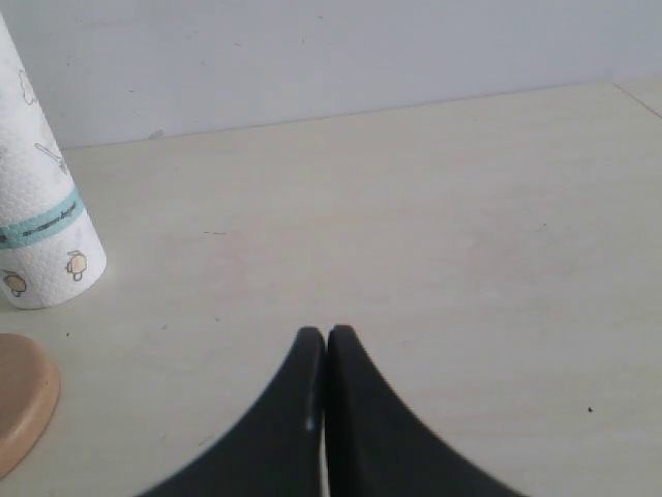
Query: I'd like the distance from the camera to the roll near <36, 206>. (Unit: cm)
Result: 38.2 centimetres
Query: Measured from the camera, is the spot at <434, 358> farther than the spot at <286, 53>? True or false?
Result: False
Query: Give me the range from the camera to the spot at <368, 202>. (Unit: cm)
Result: 49.0 centimetres
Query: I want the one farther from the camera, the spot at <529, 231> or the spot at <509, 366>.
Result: The spot at <529, 231>
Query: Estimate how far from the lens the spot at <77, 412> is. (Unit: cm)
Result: 32.7 centimetres
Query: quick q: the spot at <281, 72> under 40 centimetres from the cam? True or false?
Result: False
